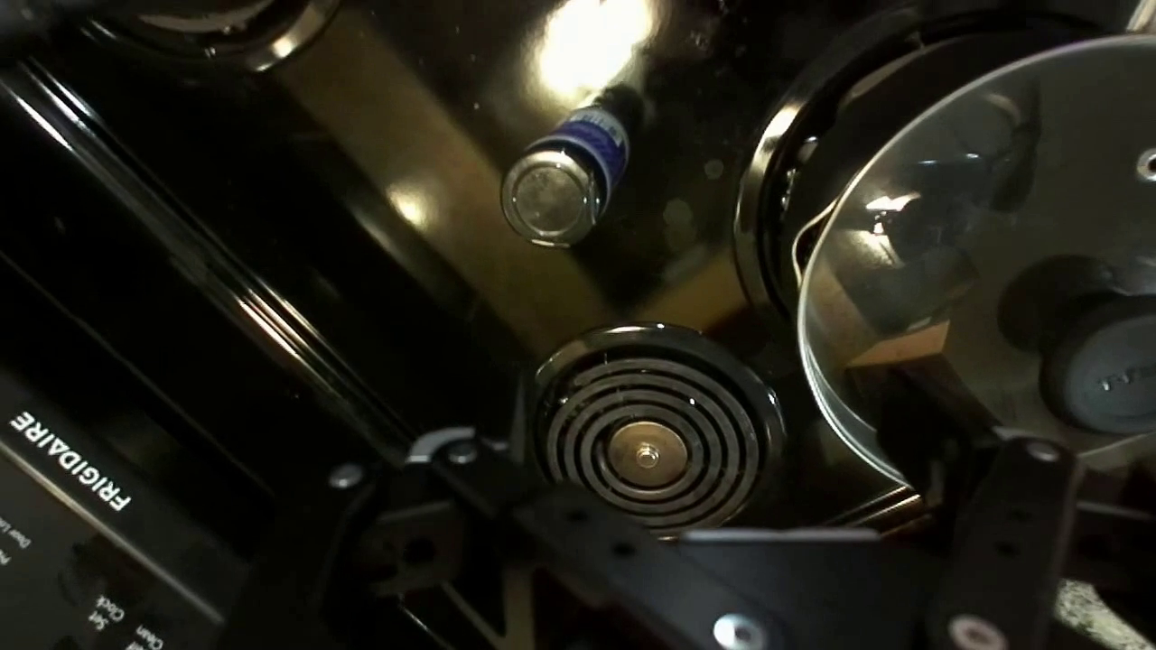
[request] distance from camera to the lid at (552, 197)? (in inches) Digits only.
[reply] 10.9
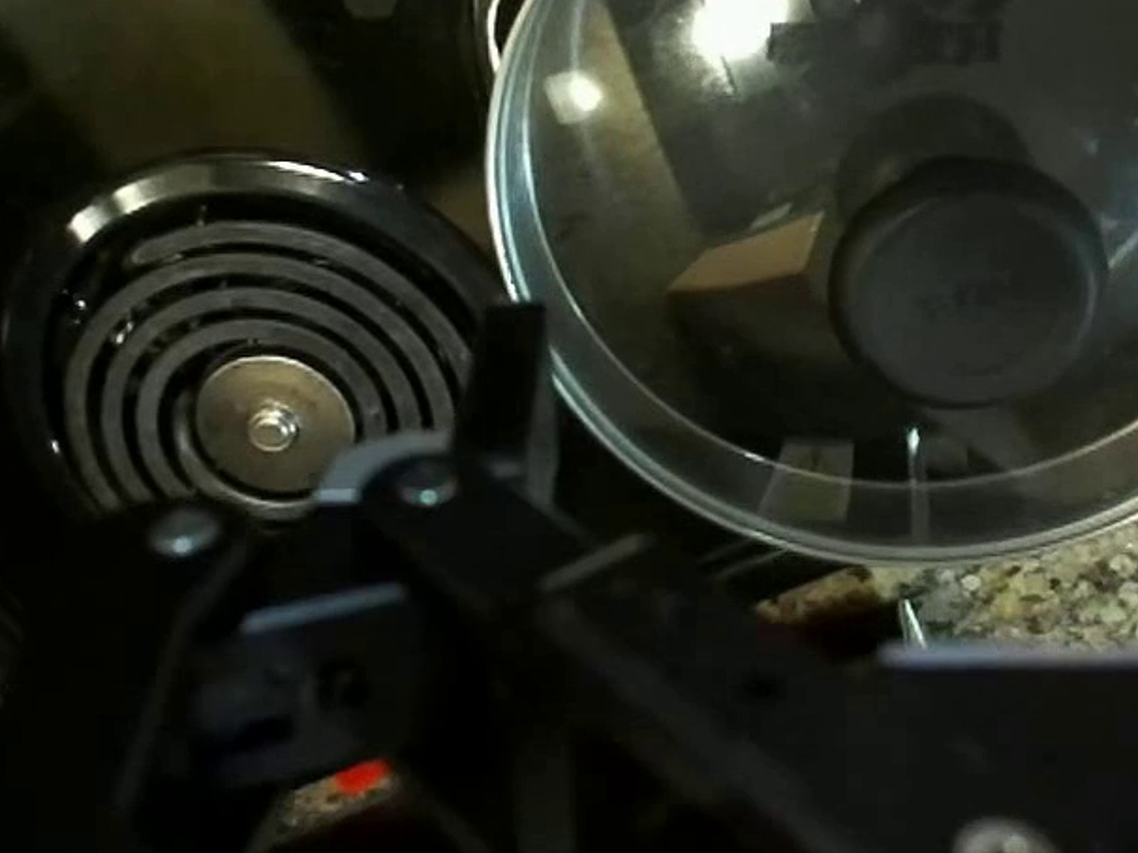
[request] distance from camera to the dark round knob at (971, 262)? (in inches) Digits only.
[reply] 10.2
